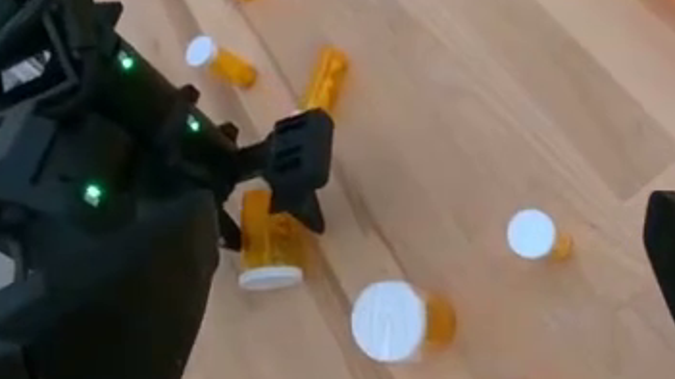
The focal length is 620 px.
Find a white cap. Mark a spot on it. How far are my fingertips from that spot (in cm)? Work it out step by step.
Where the fingertips would meet: pixel (430, 215), depth ≈ 10.9 cm
White cap: pixel (391, 306), depth ≈ 35.4 cm
Ahead = object depth − fingertip depth = 35.4 − 10.9 = 24.5 cm
Right of the fingertips ≈ 0.2 cm
Down from the fingertips ≈ 9.4 cm
Distance = √(ahead² + right² + down²) = √(24.5² + 0.2² + 9.4²) = 26.2 cm
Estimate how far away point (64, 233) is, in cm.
28.6
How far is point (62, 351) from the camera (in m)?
0.06
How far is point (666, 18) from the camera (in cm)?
39.3
